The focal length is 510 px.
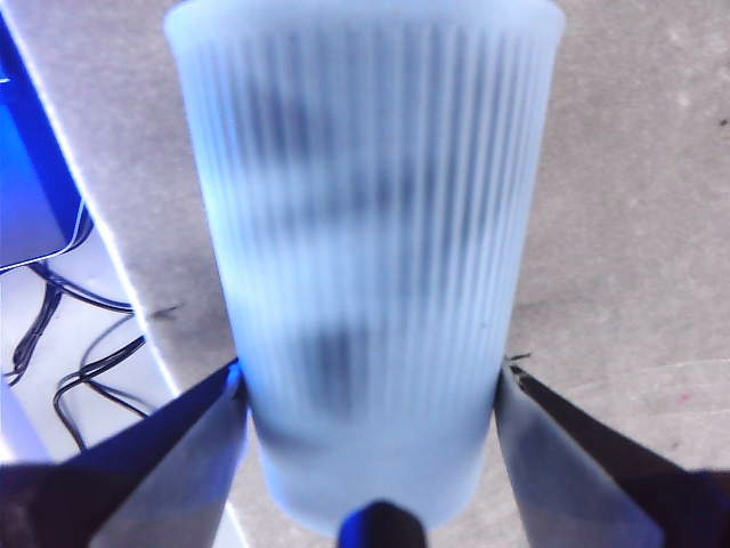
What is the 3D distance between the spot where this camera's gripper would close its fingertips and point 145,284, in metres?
0.079

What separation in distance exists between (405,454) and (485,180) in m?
0.058

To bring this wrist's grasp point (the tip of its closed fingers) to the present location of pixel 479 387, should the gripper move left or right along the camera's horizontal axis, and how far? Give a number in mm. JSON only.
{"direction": "right", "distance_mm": 23}

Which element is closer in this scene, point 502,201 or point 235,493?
point 502,201

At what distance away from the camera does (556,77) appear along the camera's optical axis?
0.626 ft

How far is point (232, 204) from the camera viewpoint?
87mm

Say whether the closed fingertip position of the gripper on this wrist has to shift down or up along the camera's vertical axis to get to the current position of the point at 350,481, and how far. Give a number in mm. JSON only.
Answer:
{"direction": "down", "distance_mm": 18}

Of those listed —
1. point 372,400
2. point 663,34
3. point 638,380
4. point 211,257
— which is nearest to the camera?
point 372,400

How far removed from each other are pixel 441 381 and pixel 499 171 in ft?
0.136

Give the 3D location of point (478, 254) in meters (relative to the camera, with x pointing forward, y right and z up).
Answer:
(0.090, 0.018, 0.003)

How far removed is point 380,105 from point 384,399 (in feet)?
0.177

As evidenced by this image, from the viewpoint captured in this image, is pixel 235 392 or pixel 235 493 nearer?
pixel 235 392

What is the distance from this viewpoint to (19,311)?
3.049 ft

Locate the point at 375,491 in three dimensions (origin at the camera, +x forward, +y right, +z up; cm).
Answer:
(11.0, 0.0, -4.7)

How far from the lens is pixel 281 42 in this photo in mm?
70

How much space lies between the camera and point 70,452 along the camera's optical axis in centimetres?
106.7

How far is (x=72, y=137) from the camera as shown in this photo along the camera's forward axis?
13.9 cm

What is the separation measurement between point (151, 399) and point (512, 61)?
3.806 ft

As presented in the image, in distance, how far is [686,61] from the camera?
0.693 ft

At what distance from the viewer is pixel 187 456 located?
0.302 ft

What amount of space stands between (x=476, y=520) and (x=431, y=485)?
0.183 metres

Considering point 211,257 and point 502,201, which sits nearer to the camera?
point 502,201

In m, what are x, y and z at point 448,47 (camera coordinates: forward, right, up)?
(0.071, 0.010, 0.031)

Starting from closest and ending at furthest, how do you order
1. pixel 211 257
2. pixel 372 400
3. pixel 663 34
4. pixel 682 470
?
pixel 682 470 → pixel 372 400 → pixel 211 257 → pixel 663 34

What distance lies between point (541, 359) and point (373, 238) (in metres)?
0.188

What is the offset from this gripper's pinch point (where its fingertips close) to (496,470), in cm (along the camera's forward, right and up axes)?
(12.9, 6.3, -7.5)

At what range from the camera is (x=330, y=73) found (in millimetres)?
71
